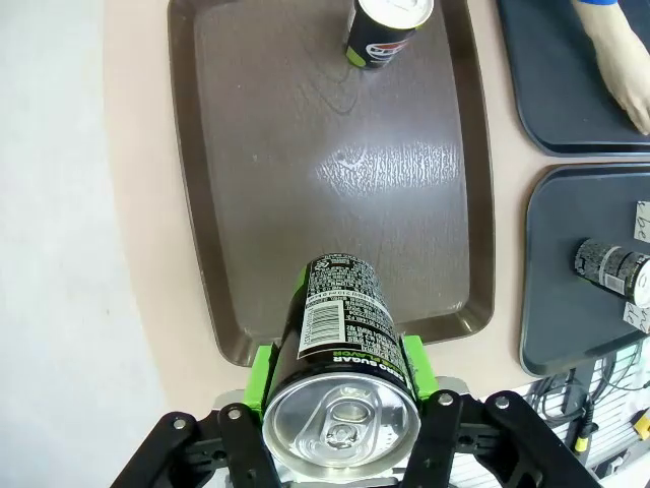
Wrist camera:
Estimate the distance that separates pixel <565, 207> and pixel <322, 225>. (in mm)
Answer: 279 millimeters
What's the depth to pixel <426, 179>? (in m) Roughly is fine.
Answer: 0.35 meters
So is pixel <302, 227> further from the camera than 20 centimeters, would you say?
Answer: Yes
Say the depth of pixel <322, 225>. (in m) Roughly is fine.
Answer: 0.35 meters
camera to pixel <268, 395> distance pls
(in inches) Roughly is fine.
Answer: 5 inches
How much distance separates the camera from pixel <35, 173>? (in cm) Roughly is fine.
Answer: 33 centimeters
